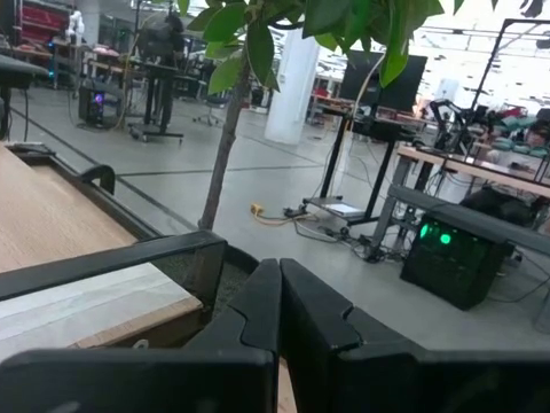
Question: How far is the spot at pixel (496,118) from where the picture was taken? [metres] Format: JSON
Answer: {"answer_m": 2.67}

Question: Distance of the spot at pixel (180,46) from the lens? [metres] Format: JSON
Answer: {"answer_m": 4.49}

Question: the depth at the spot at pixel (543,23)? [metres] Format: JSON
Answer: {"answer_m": 2.88}

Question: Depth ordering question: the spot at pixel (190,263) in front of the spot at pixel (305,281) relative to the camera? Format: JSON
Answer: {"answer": false}

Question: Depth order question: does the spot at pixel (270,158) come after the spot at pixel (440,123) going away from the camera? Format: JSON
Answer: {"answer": true}

